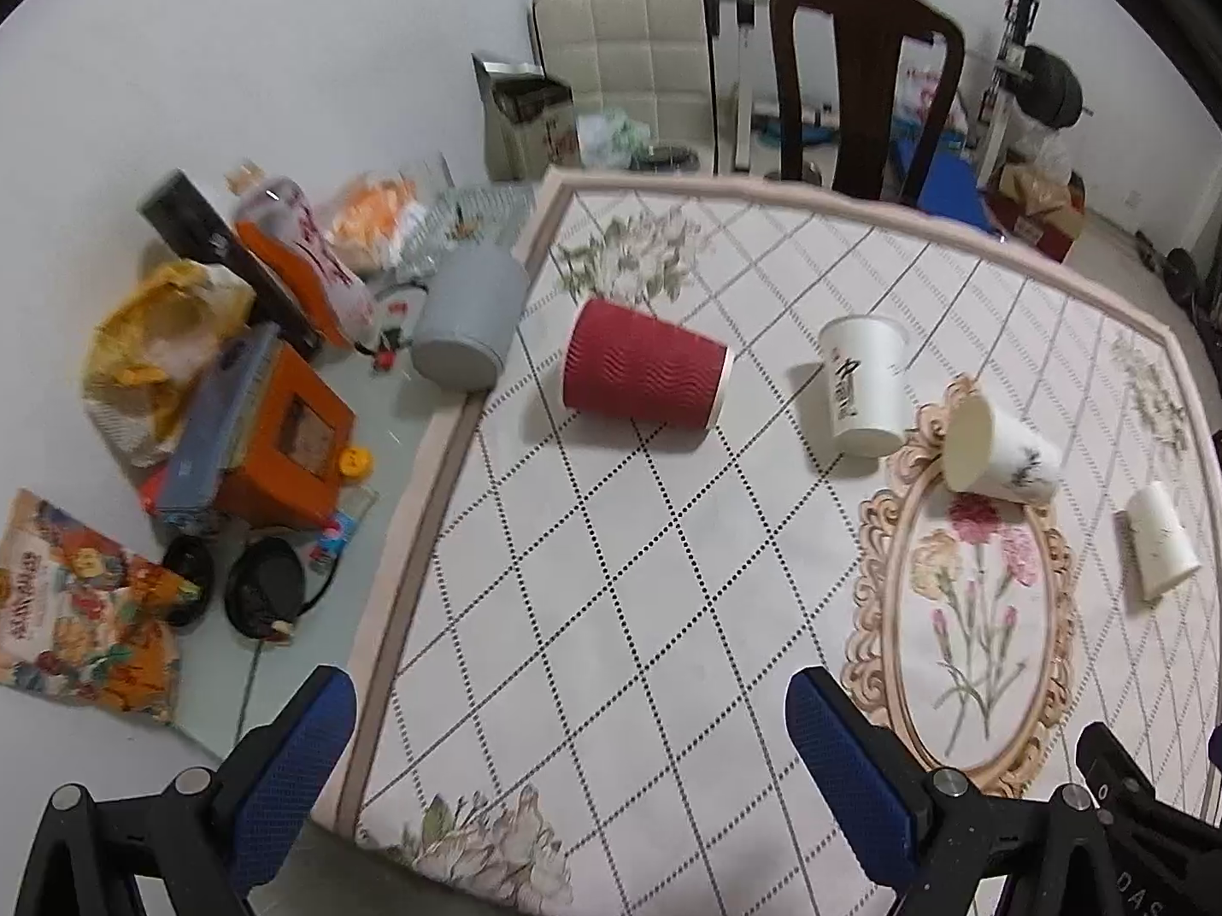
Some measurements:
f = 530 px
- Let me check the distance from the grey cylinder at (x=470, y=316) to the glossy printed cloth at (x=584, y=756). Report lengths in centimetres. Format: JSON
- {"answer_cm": 32.9}
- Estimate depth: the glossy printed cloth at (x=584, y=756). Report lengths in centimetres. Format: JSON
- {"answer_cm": 31.7}
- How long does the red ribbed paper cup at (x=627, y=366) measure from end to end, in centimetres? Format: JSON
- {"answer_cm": 10.8}
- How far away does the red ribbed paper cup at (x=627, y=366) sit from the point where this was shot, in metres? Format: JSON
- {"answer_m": 0.338}
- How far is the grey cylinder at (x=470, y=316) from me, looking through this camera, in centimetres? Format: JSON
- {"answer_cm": 38.1}
